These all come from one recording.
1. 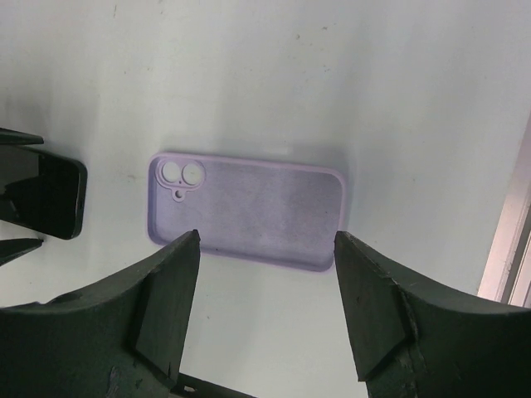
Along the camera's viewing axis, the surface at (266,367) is 26.3 cm out.
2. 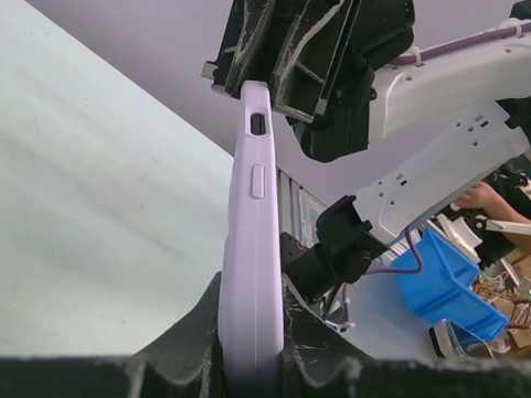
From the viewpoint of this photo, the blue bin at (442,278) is 81.1 cm away.
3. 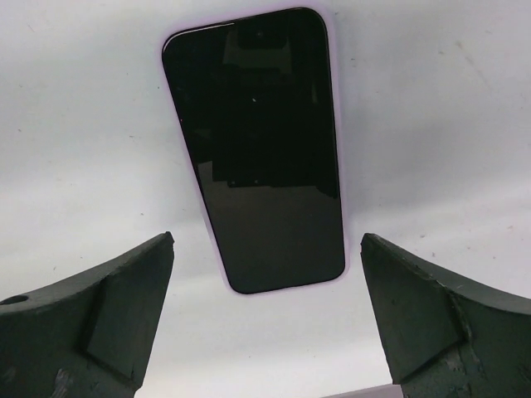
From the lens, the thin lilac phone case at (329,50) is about 14.4 cm away.
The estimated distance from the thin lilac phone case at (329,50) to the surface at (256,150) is 5.6 cm.
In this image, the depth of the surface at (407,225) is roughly 19.2 cm.
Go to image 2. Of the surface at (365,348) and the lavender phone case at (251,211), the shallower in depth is the lavender phone case at (251,211).
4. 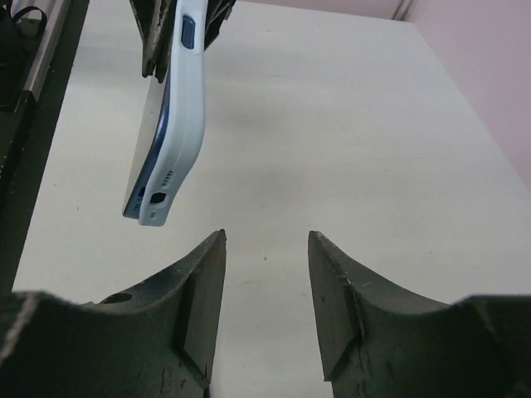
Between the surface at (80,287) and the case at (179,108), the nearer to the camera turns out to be the case at (179,108).
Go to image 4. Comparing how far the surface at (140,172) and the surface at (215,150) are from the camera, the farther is the surface at (215,150).
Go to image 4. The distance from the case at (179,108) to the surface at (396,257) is 35.9 cm.
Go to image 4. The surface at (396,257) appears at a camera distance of 39.9 cm.
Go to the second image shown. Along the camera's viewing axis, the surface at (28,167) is 42.7 cm out.
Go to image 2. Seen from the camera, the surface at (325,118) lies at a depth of 35.9 cm.
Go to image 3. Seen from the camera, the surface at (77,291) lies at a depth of 8.1 cm.
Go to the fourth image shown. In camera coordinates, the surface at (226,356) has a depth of 30.2 cm.
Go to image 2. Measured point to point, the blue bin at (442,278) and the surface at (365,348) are 26.4 cm apart.
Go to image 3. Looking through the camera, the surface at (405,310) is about 10.1 cm away.
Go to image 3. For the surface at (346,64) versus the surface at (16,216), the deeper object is the surface at (16,216).
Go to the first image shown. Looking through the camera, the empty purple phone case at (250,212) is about 24.3 cm away.
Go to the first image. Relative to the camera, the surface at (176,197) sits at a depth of 25.4 cm.
